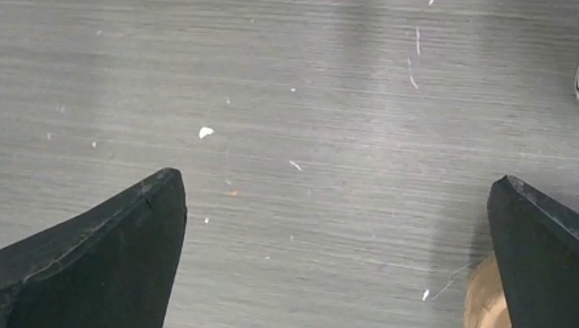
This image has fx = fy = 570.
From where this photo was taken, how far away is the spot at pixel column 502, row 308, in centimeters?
29.1 centimeters.
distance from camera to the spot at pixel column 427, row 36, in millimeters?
340 millimeters.
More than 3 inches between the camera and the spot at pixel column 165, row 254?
Yes.
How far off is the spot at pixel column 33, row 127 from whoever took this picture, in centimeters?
42.0 centimeters.
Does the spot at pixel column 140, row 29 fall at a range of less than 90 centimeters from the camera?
Yes.
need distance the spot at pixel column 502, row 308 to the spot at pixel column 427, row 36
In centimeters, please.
16.3 centimeters.
